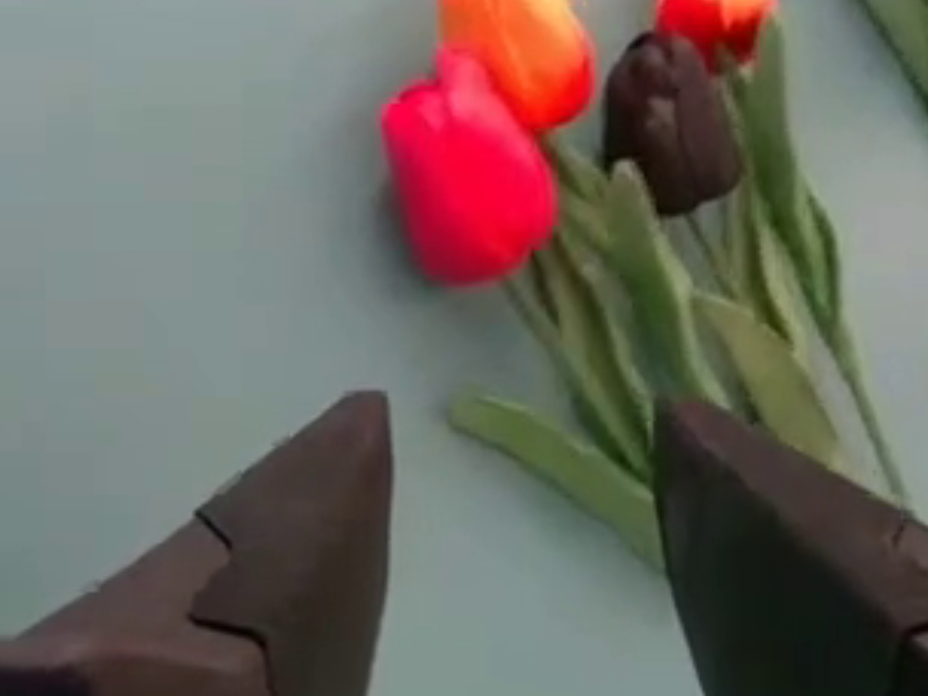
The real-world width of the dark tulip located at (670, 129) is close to three centimetres.
